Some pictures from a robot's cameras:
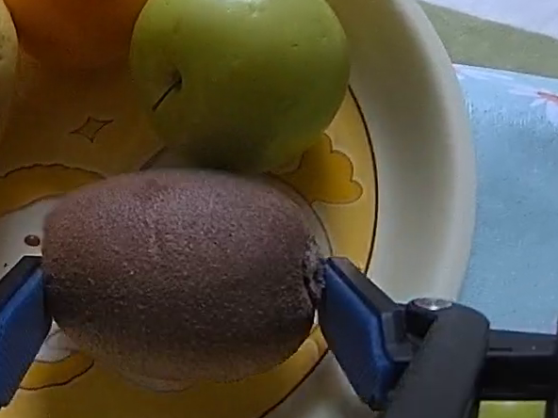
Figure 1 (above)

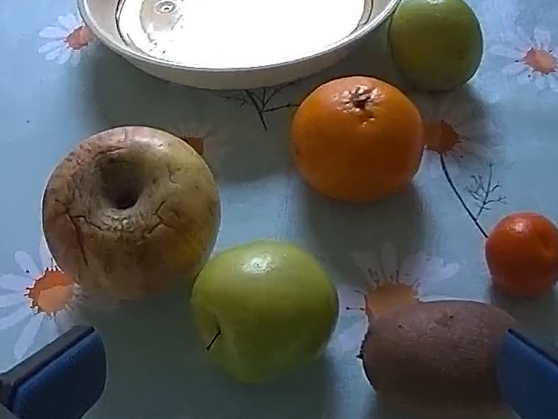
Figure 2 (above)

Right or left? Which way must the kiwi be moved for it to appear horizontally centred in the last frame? Left
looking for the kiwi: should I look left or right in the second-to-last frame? Left
